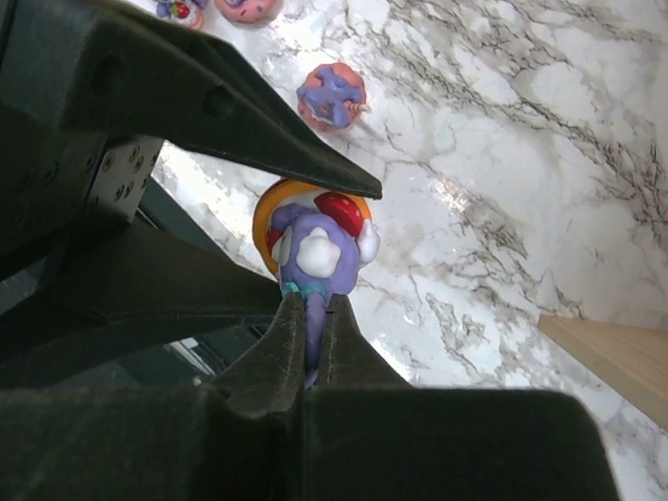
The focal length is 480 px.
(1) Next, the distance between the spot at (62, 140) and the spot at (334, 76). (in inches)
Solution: About 13.2 inches
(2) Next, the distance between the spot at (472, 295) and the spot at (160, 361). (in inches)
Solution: About 12.6 inches
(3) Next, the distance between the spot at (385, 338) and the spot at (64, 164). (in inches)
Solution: About 15.2 inches
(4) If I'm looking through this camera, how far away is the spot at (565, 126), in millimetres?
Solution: About 431 millimetres
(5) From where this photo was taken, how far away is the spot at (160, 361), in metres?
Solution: About 0.484 metres
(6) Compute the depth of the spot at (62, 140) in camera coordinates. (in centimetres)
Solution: About 11.1 centimetres
